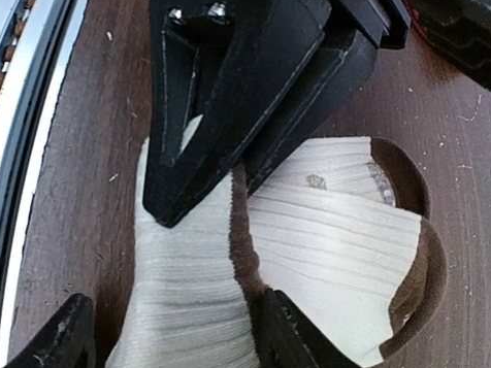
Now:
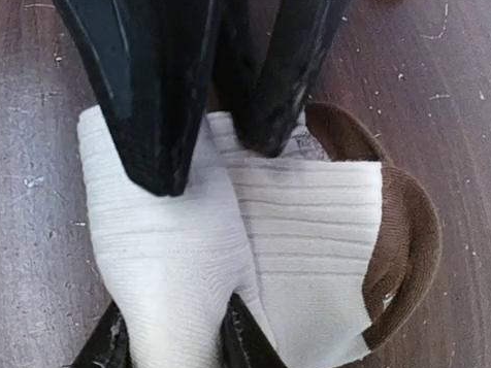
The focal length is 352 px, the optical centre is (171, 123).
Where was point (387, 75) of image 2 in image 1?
[433, 141]
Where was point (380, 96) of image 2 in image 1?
[426, 156]
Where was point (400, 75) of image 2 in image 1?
[441, 144]
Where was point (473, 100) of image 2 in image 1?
[487, 175]
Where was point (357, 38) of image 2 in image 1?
[417, 108]
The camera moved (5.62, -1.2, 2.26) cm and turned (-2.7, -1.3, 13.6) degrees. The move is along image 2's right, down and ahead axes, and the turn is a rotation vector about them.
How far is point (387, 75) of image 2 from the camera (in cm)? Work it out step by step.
In image 1: (433, 141)
Lens distortion: too large to triangulate
Depth by eye ≈ 14.4 cm
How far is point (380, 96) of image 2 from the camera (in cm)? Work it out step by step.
In image 1: (426, 156)
Lens distortion: too large to triangulate
Depth by eye ≈ 13.9 cm
